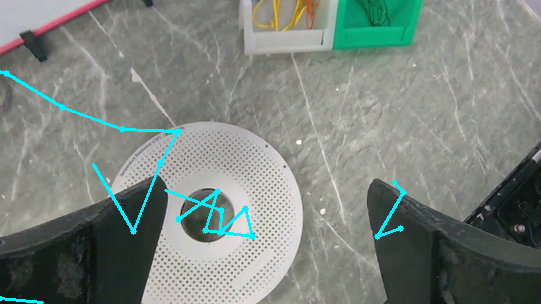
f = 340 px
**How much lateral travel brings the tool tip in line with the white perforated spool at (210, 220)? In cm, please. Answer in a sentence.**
Seen from the wrist camera, the white perforated spool at (210, 220) is offset from the fingertips by 6.9 centimeters left.

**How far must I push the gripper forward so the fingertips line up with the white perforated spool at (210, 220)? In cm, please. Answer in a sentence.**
Depth-wise, along the approach, the white perforated spool at (210, 220) lies in front of the fingers by 8.6 centimeters.

